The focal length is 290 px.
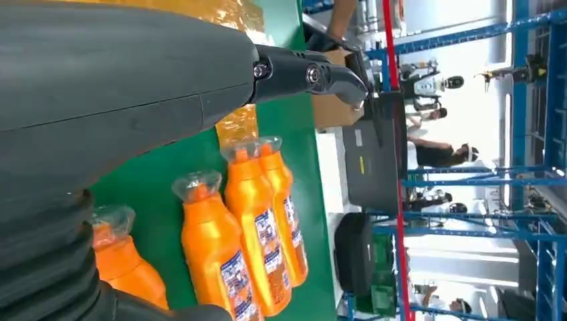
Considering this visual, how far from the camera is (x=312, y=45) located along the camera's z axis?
0.803m

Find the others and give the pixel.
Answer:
(258, 220)

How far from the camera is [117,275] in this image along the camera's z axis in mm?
242

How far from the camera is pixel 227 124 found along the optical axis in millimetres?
465

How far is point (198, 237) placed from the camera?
0.345m

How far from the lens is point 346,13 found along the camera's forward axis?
0.955 m

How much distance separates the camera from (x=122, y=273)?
0.245 m

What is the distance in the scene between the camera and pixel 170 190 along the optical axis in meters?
0.362
